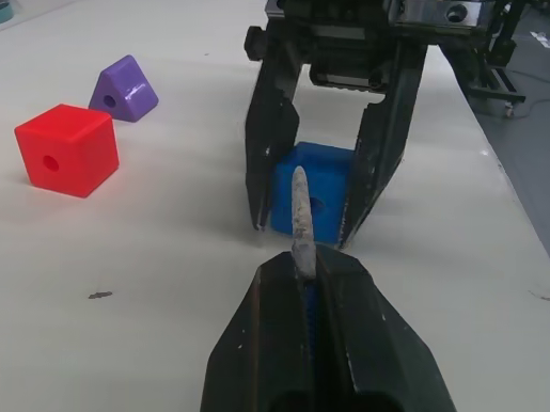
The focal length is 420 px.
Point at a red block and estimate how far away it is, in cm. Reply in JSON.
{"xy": [67, 144], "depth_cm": 17.0}
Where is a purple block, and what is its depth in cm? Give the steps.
Position in the image: (124, 95)
Edge pixels: (104, 71), (135, 120)
Span in the image = √((135 - 104)² + (120 - 71)²) = 58 px
Physical span ≈ 3.1 cm
Depth = focal length × physical span / span in the image = 420 × 3.1 / 58 = 22.4 cm
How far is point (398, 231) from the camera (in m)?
0.180
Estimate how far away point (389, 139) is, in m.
0.143
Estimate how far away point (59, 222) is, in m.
0.173
